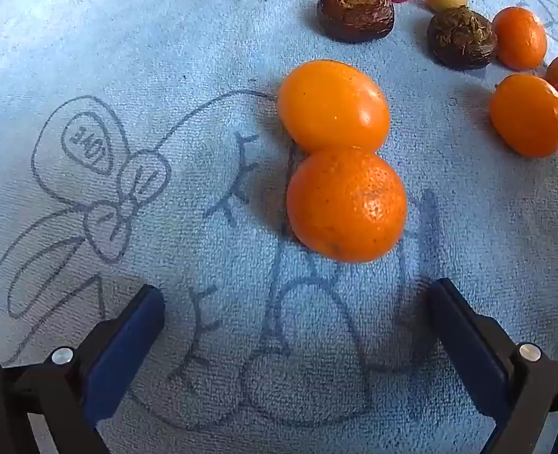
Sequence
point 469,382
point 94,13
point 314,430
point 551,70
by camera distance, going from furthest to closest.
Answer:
point 94,13, point 551,70, point 314,430, point 469,382

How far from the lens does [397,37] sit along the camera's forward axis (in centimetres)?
14.0

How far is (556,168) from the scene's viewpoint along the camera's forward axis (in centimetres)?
11.2

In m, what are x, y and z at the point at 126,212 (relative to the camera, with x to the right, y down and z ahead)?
(-0.063, -0.005, 0.122)

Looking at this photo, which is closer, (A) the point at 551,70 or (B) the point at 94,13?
(A) the point at 551,70

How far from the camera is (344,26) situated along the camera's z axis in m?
0.128

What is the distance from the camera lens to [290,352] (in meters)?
0.102

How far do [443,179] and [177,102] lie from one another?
12.2 centimetres

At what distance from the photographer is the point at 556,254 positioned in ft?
0.334

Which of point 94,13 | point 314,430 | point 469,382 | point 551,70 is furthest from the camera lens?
point 94,13

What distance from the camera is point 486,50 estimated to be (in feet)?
0.376

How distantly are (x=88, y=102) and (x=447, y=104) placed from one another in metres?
0.185

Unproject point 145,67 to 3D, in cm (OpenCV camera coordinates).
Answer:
(-7.3, -8.3, 14.6)

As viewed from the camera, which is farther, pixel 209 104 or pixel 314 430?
pixel 209 104

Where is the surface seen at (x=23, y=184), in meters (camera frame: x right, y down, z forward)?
(-0.136, -0.018, 0.130)

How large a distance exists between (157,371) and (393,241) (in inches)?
3.62

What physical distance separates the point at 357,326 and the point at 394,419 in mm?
37

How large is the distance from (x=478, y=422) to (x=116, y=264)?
0.150m

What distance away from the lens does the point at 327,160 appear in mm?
88

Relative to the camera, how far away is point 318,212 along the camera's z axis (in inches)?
3.42

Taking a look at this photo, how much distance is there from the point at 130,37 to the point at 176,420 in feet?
0.649

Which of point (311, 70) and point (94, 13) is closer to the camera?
point (311, 70)

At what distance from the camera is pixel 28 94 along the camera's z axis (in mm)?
147
